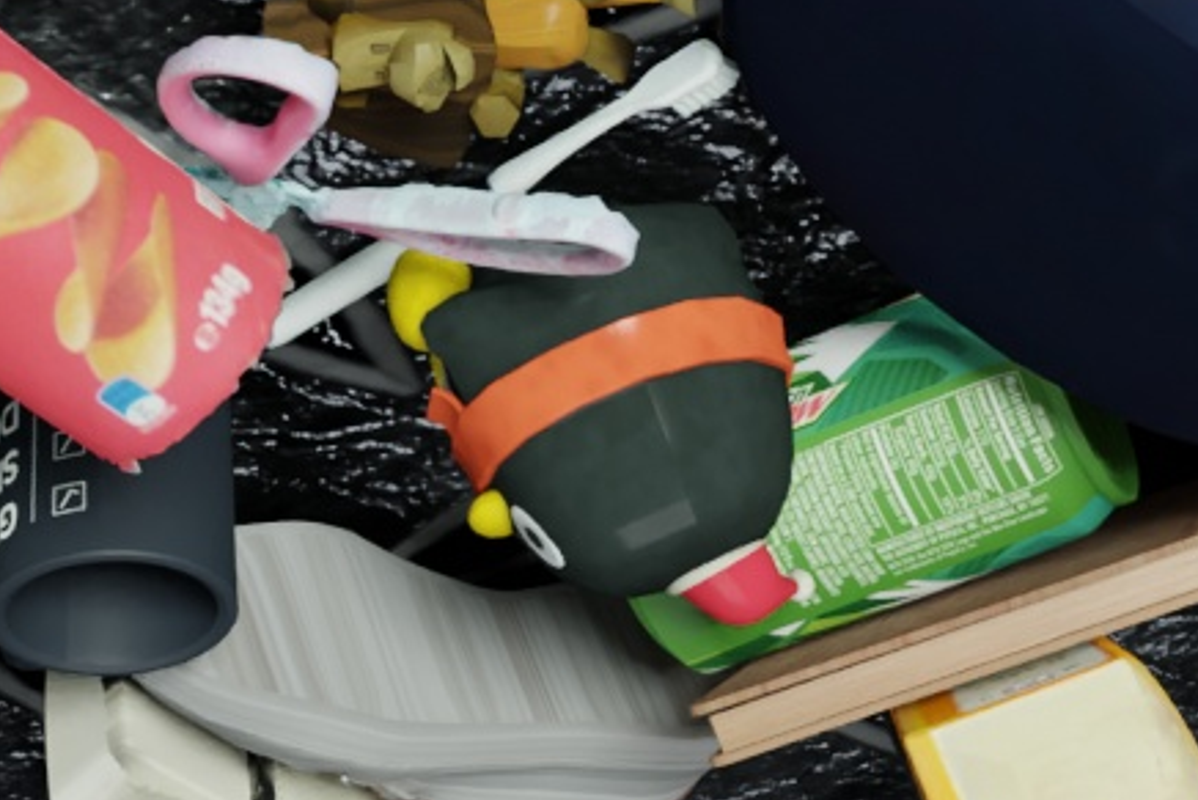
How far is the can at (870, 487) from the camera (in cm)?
75.1
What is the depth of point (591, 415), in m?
0.639
